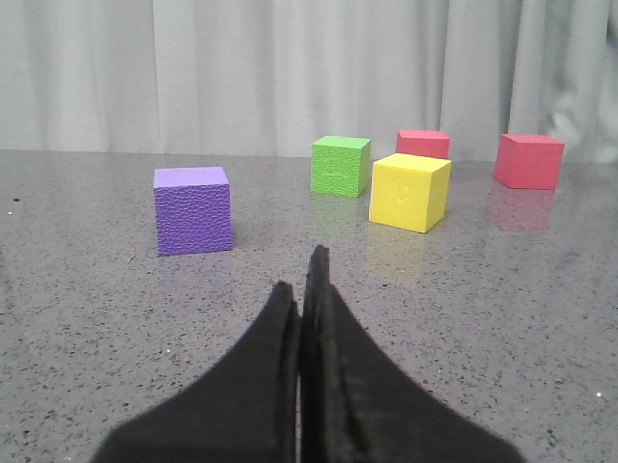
Operator: Looking at this photo, what's the depth of the green cube seen at <341, 167> (centimeters)? Round it. Answer in JSON.
Robot: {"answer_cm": 56}
Operator: From where this photo was taken, how far away is the spot at <49, 373> (centimeters)? Round it. Answer in JSON.
Robot: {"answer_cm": 25}
Operator: Depth to the yellow cube seen at <410, 191>, please. I need it in centimeters. Round it. Answer in JSON.
Robot: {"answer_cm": 45}
